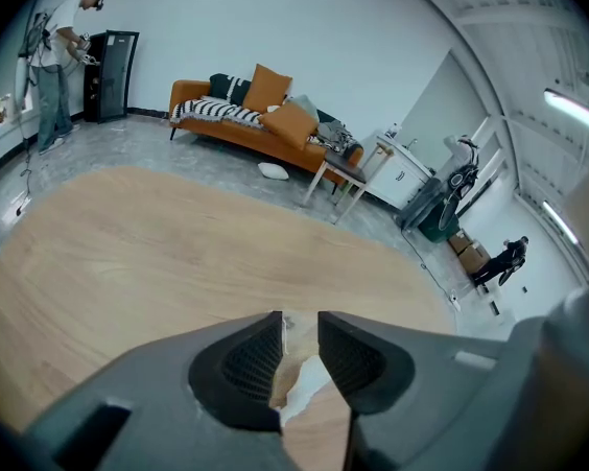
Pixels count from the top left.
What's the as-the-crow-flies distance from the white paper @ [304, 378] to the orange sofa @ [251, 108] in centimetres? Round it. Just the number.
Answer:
177
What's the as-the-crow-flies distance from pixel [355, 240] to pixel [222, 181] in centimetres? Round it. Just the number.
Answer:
102
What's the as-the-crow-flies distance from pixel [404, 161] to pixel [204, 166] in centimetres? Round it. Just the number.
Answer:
198
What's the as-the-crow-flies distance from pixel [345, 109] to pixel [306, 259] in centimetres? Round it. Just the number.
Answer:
198
